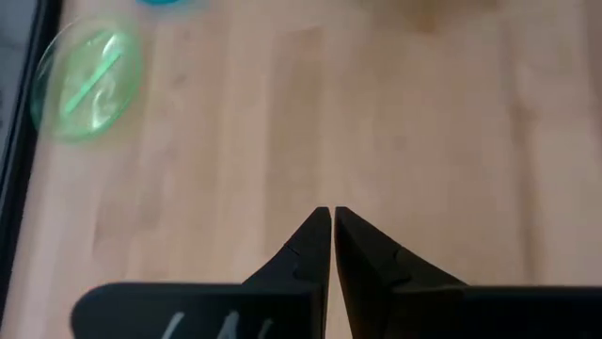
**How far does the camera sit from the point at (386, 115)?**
23.5 cm.

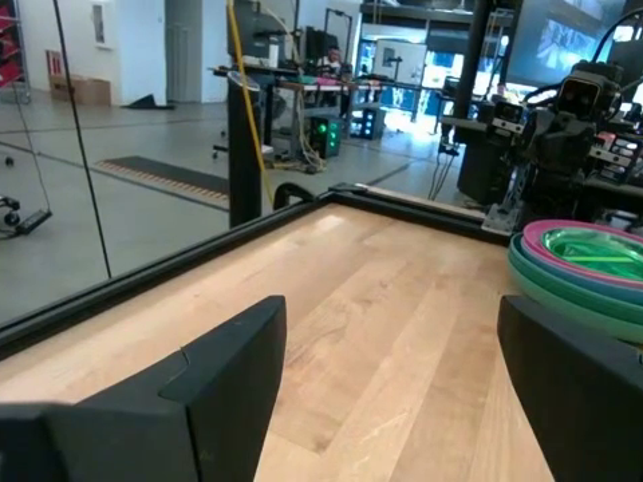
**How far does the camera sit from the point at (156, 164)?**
424.4 cm.

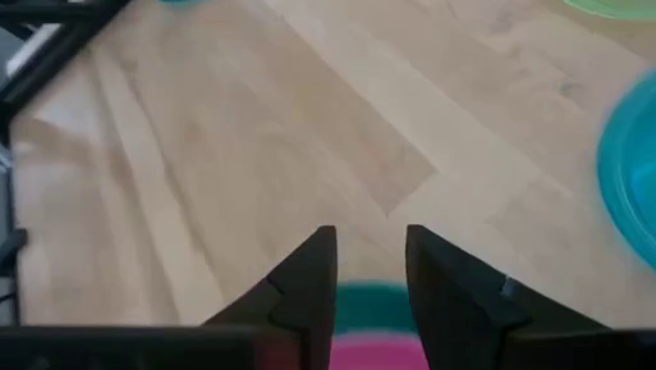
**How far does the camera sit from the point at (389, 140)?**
30.0 cm.

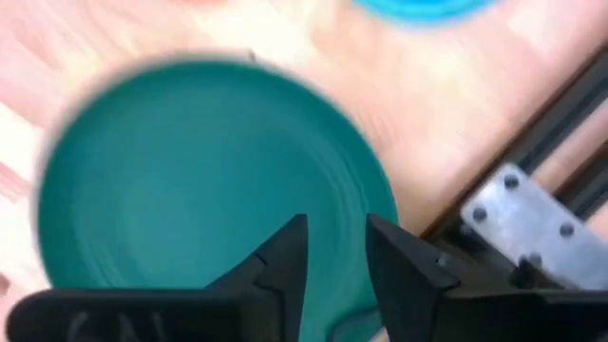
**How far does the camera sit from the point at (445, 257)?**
7.1 cm.

